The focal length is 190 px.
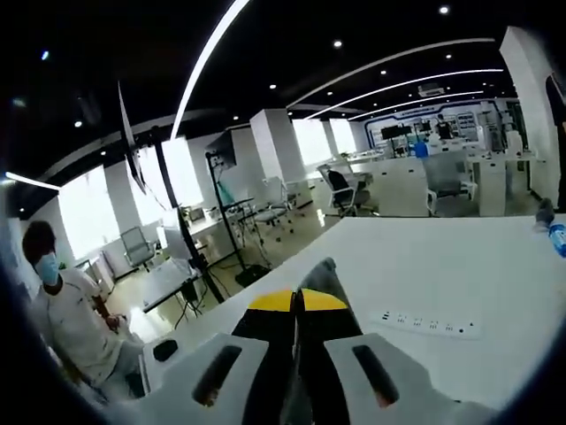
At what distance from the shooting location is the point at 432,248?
510 mm

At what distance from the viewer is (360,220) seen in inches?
38.18

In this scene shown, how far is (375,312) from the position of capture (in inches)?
14.80

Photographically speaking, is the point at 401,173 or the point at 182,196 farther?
the point at 182,196

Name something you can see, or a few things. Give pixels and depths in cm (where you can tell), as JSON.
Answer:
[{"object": "power strip", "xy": [427, 323], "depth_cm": 27.1}, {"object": "white table", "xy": [460, 274]}, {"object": "towel", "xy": [317, 274]}]

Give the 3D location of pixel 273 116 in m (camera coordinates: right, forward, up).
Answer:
(-0.456, 4.214, 2.215)

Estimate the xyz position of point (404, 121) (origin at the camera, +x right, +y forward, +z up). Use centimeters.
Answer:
(355.2, 469.2, 267.9)

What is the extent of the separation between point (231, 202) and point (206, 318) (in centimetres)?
136.1

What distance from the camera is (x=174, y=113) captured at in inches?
114.51

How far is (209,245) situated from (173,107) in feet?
9.01

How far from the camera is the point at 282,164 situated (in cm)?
434.2

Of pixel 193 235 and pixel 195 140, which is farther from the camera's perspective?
pixel 195 140

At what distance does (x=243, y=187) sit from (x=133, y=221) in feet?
9.90

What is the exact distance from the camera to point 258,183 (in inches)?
199.54

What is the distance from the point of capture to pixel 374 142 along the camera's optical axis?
17.209 ft

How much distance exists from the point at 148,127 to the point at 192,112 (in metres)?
1.06

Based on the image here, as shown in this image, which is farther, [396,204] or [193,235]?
[396,204]

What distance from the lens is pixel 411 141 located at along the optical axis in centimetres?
450.1
